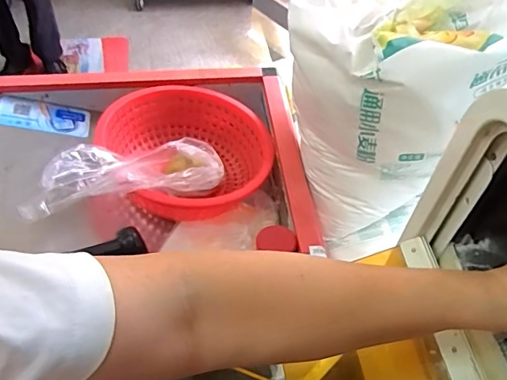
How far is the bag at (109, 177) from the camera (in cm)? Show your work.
Endpoints: (19, 208), (224, 177)
Actual span ≈ 35.7 cm
Span in the image = √((224 - 19)² + (208 - 177)²) = 207 px
Focal length ≈ 460 px
Depth = focal length × actual span / span in the image = 460 × 35.7 / 207 = 79.3 cm
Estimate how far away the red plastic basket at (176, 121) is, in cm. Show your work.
Endpoints: (93, 142), (273, 142)
Actual span ≈ 35.9 cm
Span in the image = 273 - 93 = 180 px
Depth = focal length × actual span / span in the image = 460 × 35.9 / 180 = 91.7 cm
